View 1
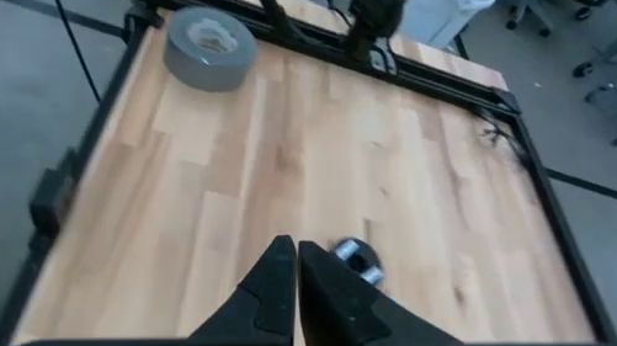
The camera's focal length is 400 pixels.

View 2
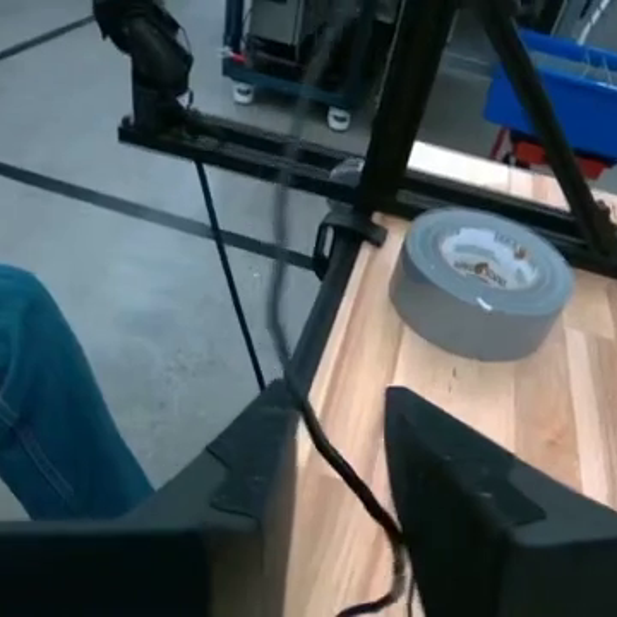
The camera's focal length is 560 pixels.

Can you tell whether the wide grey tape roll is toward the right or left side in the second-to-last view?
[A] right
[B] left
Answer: [B] left
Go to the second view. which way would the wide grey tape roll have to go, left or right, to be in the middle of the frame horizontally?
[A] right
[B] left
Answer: [B] left
